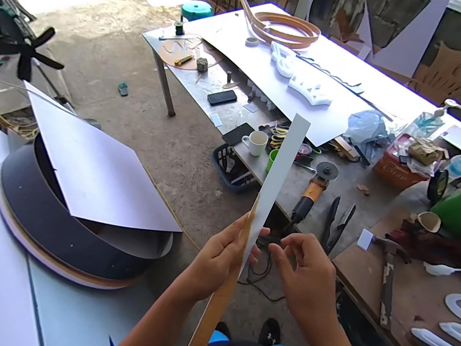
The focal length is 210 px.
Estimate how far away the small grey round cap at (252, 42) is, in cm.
145.7
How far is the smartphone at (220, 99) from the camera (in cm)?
122.4
